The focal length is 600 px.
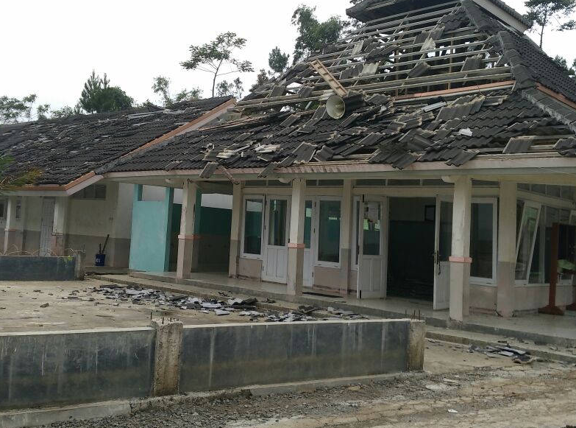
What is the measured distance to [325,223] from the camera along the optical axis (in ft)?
46.2

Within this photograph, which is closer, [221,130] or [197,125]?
[221,130]

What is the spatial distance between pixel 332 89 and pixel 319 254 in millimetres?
4189

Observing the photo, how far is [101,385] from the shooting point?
521cm

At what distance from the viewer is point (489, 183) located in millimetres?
11614

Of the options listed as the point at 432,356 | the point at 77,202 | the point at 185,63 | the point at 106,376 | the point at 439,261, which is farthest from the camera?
the point at 185,63

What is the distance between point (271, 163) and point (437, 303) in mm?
4447

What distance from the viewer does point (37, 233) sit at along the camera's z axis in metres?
21.4

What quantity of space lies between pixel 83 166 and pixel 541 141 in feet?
46.0

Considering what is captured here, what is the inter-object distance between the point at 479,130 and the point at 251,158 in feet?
16.7

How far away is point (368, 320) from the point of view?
681 cm

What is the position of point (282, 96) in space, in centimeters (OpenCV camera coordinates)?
(-16, -322, 1641)

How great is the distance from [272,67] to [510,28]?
89.8 ft

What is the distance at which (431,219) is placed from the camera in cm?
1605

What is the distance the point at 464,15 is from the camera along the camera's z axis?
1500cm

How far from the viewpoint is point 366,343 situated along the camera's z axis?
6.89 metres

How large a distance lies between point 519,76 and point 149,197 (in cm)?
1259

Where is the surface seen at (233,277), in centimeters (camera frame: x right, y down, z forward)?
(-142, 165, 1568)

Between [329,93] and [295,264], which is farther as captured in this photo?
[329,93]

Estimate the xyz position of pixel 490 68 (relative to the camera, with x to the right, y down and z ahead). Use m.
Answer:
(4.31, -3.11, 12.77)

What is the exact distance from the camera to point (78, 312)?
1028cm

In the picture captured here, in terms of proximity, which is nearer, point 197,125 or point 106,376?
point 106,376

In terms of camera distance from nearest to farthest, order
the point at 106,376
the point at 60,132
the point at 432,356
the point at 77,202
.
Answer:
the point at 106,376 → the point at 432,356 → the point at 77,202 → the point at 60,132
